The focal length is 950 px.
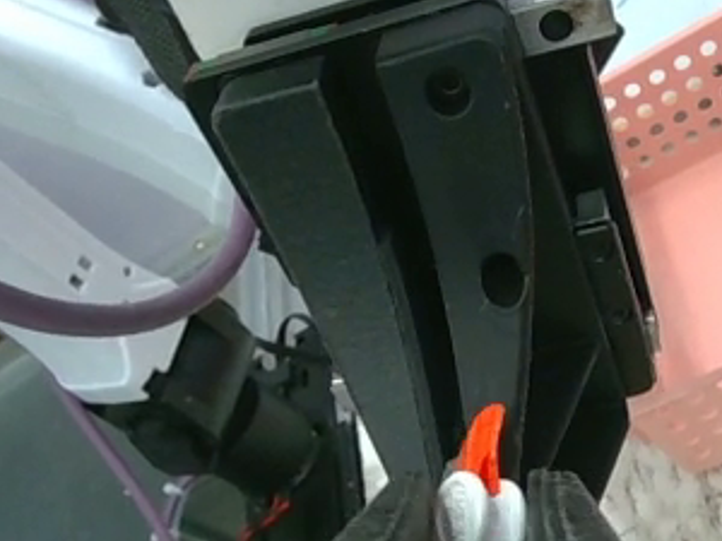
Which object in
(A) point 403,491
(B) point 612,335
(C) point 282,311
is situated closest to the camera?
(A) point 403,491

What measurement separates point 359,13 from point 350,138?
0.99 inches

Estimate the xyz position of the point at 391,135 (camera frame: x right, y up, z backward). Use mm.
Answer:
(6, 24, -173)

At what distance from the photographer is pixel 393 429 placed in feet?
0.562

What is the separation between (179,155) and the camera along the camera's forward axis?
12.30 inches

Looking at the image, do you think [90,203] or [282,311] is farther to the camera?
[282,311]

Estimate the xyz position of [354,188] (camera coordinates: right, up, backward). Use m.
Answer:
(-0.001, 0.014, -0.168)

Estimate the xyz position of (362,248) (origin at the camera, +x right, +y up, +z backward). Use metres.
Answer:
(0.001, 0.004, -0.170)

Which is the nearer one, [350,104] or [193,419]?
[350,104]

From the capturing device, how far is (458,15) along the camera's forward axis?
0.161 metres

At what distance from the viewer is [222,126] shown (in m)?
0.170

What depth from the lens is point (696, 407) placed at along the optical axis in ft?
1.236

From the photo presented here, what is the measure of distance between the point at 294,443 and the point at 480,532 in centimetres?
45.2

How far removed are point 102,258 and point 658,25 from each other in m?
0.332

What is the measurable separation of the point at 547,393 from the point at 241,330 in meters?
0.375

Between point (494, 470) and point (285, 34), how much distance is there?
88mm

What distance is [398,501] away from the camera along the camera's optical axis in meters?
0.124

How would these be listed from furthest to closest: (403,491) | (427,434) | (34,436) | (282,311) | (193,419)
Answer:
(34,436)
(282,311)
(193,419)
(427,434)
(403,491)

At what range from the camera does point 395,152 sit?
17.3 centimetres

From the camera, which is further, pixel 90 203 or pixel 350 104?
pixel 90 203

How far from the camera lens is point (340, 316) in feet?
0.572

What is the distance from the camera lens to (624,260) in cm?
19.2

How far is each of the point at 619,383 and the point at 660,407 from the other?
0.585 feet
